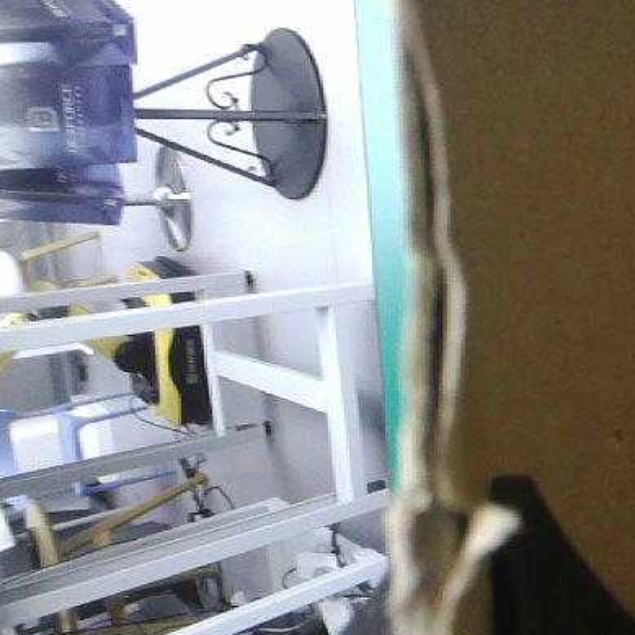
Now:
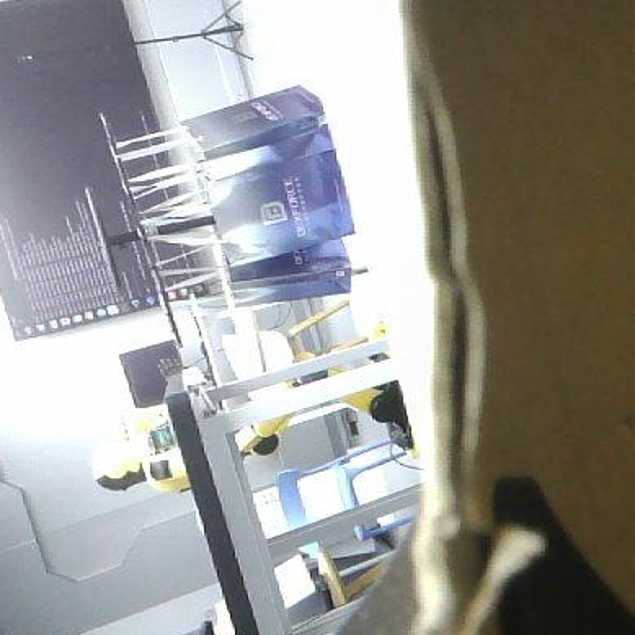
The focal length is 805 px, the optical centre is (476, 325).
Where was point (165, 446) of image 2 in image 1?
out of view
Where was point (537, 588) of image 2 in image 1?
on the gripper
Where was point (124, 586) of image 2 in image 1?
out of view
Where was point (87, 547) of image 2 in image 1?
out of view
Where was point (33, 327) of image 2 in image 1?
out of view
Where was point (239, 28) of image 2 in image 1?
out of view
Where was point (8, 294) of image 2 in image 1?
out of view
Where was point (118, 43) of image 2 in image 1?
out of view
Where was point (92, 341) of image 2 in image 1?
out of view
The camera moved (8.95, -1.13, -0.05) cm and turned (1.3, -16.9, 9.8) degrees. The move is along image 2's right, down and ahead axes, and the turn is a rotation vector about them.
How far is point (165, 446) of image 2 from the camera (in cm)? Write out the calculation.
Match in image 1: out of view, so can't triangulate
Depth by eye ≈ 498.6 cm
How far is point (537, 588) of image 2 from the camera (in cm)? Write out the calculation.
Match in image 1: it moves with the camera, so can't triangulate
Depth by eye ≈ 8.5 cm
